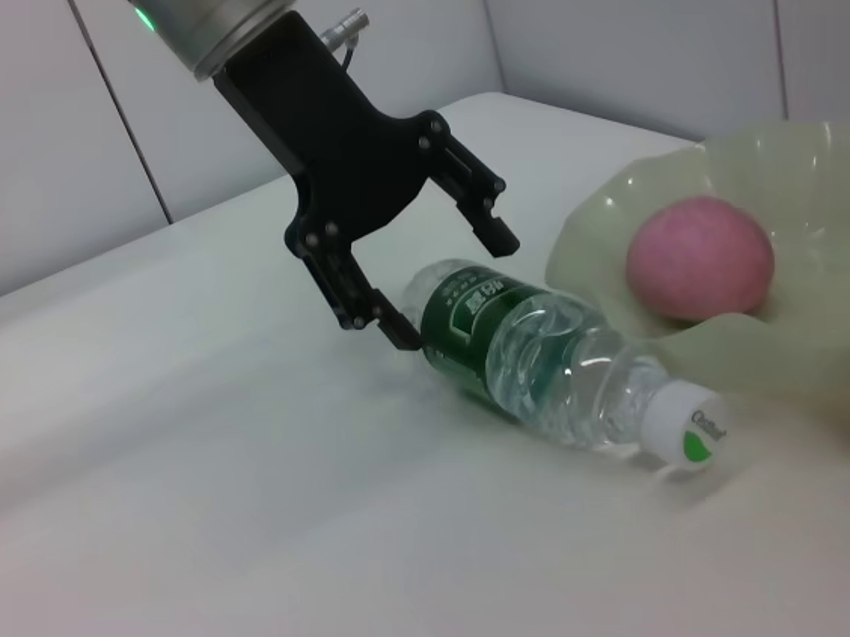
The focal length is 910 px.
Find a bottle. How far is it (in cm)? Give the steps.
Position in the image: (520, 344)
Edge pixels: (526, 426), (598, 312)
Size in the image = √((598 − 526)² + (426 − 312)²) = 135 px
Physical size ≈ 5.9 cm
Depth = focal length × physical size / size in the image = 910 × 5.9 / 135 = 39.8 cm
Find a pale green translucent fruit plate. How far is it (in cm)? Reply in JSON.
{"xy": [784, 173], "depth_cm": 49.1}
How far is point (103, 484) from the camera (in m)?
0.494
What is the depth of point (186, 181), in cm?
84.1
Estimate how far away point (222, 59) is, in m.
0.362
